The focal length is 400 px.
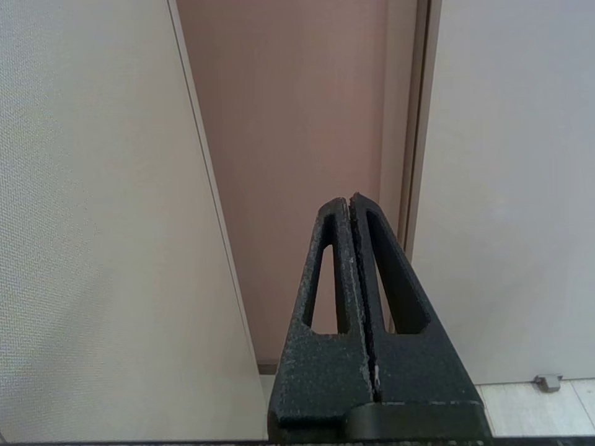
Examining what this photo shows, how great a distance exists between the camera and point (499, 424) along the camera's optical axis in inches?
30.09

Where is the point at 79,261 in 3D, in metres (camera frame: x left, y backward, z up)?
(0.141, -0.263, -0.025)

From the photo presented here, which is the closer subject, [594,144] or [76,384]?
[76,384]

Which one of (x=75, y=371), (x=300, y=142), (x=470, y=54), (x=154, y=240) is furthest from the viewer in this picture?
(x=300, y=142)

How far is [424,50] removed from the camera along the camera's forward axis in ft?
1.663

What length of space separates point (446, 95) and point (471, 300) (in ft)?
1.223

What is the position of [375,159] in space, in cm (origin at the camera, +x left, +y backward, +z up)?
(-12.4, -62.3, 9.9)

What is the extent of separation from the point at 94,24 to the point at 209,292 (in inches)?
12.93

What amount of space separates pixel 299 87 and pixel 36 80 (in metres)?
0.391

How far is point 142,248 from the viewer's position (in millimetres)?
348

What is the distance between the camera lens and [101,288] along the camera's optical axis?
0.286 meters

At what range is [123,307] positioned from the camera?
0.314 m

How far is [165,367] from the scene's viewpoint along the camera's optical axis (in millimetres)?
382

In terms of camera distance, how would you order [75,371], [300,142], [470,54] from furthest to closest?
1. [300,142]
2. [470,54]
3. [75,371]

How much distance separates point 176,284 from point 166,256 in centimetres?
3.7

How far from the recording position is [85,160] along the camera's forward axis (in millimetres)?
274

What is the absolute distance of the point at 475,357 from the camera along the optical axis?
774 millimetres

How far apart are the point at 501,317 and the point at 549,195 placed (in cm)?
25.8

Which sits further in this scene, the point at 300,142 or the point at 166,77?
the point at 300,142

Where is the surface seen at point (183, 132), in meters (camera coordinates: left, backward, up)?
(0.129, -0.463, 0.103)

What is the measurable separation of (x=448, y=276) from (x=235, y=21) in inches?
19.81

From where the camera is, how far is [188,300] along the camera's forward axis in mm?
448

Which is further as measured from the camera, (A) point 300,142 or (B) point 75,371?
(A) point 300,142
